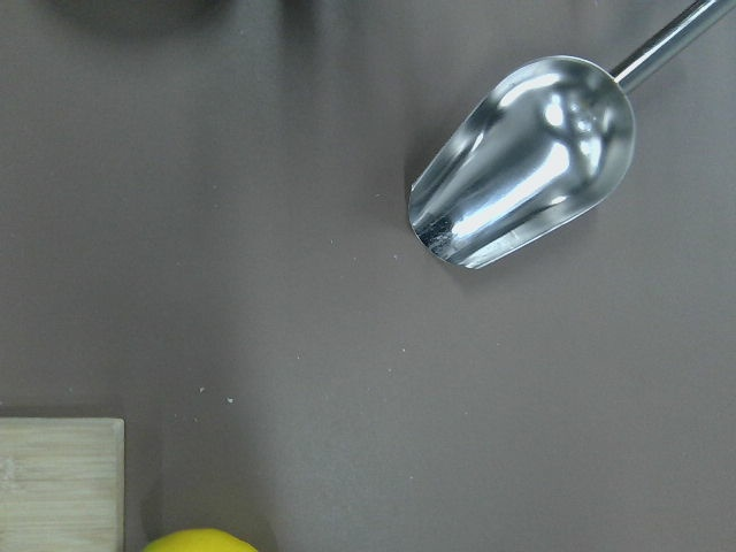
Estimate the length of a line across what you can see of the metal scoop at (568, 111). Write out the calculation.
True span ≈ 9.2 cm
Edge pixels: (523, 66), (627, 170)
Apparent span = √((627 − 523)² + (170 − 66)²) = 147 px
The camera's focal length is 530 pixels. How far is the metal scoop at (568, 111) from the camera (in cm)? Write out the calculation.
Depth = focal length × true span / apparent span = 530 × 9.2 / 147 = 33.2 cm
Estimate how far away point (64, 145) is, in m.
0.33
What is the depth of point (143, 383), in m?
0.34
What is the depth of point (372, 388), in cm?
35.8
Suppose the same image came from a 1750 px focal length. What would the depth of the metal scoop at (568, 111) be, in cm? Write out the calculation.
Depth = focal length × true span / apparent span = 1750 × 9.2 / 147 = 109.5 cm
